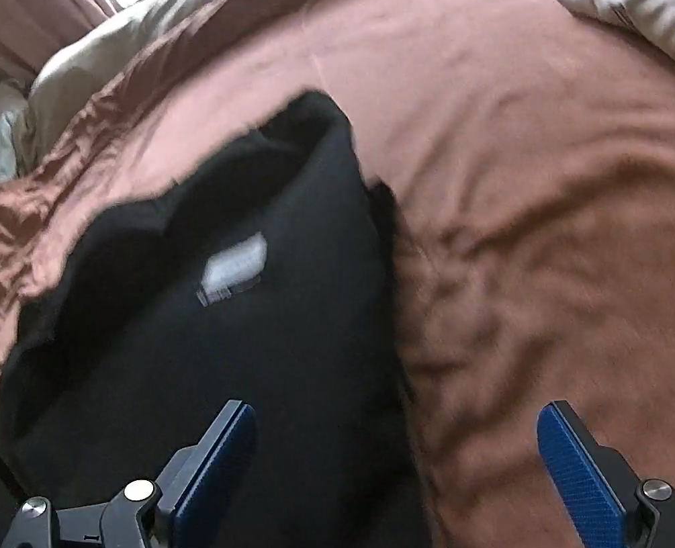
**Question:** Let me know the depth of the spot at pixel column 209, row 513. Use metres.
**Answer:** 0.077 meters.

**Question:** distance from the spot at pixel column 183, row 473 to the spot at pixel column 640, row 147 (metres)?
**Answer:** 0.192 meters.

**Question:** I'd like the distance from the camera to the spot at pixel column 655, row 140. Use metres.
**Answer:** 0.133 meters.

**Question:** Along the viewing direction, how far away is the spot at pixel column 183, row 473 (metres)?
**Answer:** 0.079 meters.

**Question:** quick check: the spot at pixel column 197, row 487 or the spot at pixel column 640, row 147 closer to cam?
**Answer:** The spot at pixel column 197, row 487.

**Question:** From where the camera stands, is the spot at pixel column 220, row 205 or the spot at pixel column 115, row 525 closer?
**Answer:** The spot at pixel column 115, row 525.

